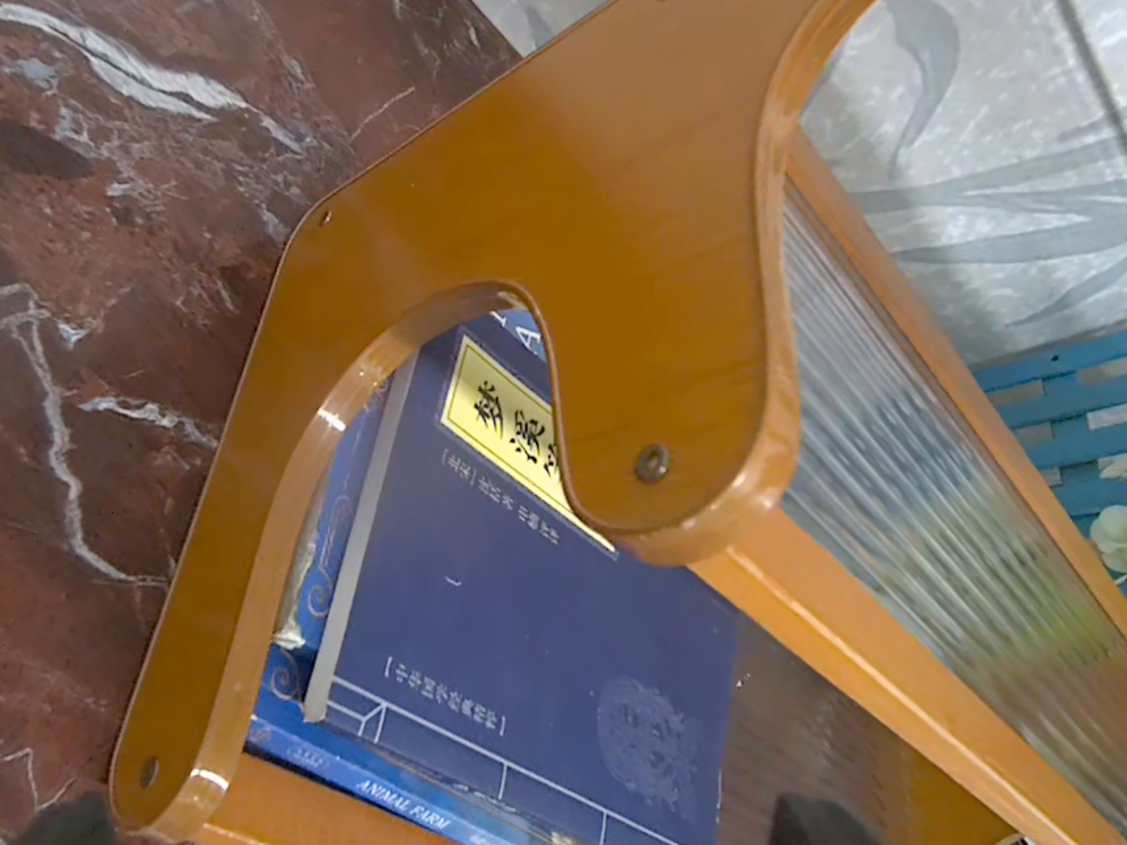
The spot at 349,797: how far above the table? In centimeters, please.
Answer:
2.2
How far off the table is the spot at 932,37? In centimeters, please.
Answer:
16.5
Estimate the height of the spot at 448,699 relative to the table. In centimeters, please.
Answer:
4.7
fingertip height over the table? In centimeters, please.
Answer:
15.0
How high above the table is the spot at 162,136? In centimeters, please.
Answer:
0.0
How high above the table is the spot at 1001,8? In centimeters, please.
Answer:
19.8
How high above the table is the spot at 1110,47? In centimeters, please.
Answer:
23.3
